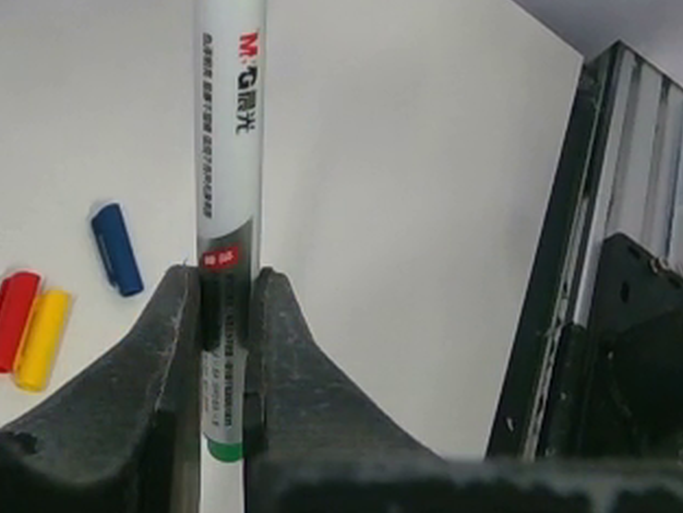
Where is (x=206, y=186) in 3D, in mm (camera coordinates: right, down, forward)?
(-20, -10, 126)

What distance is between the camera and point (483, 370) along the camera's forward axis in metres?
0.47

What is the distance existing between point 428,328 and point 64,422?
38.3cm

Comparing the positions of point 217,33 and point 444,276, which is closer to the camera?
point 217,33

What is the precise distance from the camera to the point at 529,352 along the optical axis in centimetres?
49.3

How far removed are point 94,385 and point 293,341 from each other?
2.9 centimetres

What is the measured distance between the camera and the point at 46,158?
0.38 metres

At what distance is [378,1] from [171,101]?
0.19 meters

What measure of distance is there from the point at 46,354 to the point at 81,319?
25mm

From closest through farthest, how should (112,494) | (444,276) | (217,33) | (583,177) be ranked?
1. (112,494)
2. (217,33)
3. (444,276)
4. (583,177)

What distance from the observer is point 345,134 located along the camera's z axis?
0.48 meters

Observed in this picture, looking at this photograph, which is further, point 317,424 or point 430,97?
point 430,97

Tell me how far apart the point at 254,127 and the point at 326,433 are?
5.0 centimetres

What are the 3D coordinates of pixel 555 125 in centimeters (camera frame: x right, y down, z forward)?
(14.6, -9.1, 59.5)

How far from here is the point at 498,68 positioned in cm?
58.7

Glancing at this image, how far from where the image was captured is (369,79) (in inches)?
20.23

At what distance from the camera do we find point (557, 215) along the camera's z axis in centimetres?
55.6

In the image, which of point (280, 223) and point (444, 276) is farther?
point (444, 276)

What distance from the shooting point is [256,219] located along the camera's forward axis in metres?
0.13

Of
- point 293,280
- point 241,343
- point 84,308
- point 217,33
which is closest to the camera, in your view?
point 217,33

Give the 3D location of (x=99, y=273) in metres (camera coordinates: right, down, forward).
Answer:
(-0.106, 0.008, 0.370)

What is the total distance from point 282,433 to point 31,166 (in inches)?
12.60

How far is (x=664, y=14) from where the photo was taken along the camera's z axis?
654 mm
